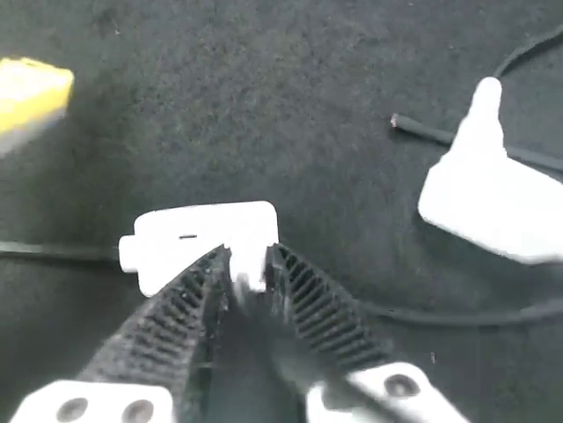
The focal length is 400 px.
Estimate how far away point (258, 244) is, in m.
0.139
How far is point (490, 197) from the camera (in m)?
0.149
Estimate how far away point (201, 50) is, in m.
0.160
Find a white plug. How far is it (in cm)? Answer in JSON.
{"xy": [171, 238], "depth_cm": 14.0}
